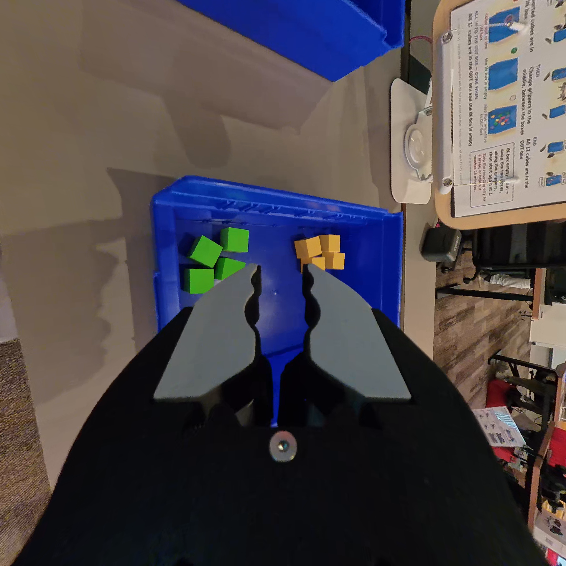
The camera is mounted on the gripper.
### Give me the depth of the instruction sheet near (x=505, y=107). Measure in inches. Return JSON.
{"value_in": 13.3}

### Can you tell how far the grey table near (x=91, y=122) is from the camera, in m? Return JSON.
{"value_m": 0.206}

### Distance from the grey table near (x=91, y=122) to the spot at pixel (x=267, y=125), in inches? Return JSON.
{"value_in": 7.4}

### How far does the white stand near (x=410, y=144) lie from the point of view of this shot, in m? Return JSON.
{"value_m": 0.482}

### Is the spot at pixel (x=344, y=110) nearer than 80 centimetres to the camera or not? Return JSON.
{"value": true}

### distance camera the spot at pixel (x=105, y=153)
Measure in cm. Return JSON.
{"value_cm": 21.3}

